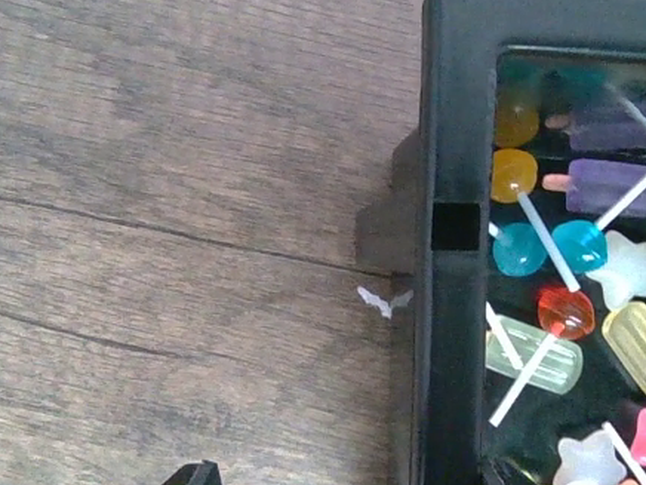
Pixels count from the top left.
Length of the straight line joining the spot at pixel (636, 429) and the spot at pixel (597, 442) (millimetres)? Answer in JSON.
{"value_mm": 12}
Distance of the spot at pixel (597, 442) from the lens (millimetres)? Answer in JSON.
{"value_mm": 155}
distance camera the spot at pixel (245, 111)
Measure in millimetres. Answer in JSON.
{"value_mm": 160}
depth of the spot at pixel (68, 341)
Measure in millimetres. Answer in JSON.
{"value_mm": 156}
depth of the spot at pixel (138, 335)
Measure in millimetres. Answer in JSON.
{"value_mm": 157}
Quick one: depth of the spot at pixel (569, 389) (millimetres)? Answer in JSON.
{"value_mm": 155}
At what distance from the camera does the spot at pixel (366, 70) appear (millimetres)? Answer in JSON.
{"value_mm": 163}
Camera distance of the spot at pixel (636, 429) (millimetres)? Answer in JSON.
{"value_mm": 155}
